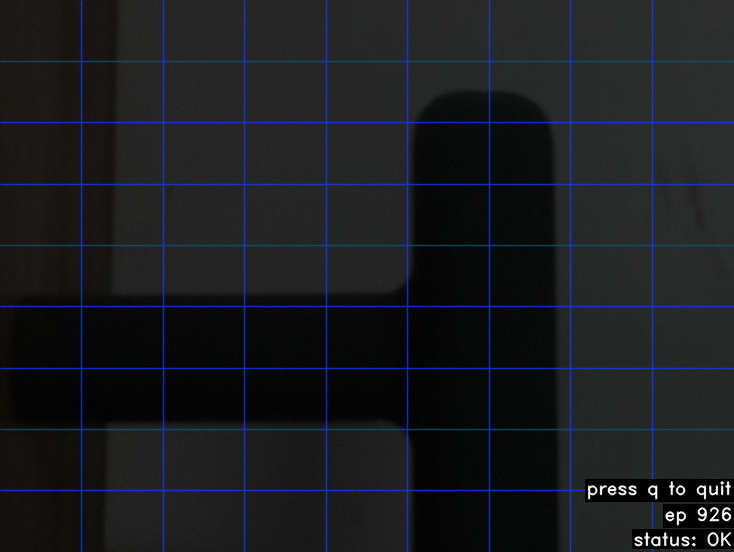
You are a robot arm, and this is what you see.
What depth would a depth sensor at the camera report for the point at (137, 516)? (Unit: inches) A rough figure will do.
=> approx. 10 in
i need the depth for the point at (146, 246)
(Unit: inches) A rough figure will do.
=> approx. 10 in
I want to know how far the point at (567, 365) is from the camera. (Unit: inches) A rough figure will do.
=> approx. 10 in
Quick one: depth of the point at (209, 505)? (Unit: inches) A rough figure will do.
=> approx. 10 in
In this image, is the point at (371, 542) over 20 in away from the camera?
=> no
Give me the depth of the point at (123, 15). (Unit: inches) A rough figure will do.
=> approx. 10 in
